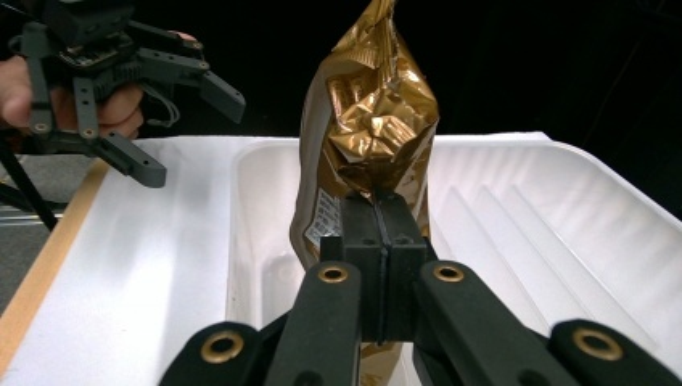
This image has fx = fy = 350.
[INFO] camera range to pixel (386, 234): 8.5 cm
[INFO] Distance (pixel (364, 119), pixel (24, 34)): 24.5 cm
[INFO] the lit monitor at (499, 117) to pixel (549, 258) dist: not visible
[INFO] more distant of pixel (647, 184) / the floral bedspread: no floral bedspread visible
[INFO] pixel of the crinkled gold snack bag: (370, 131)
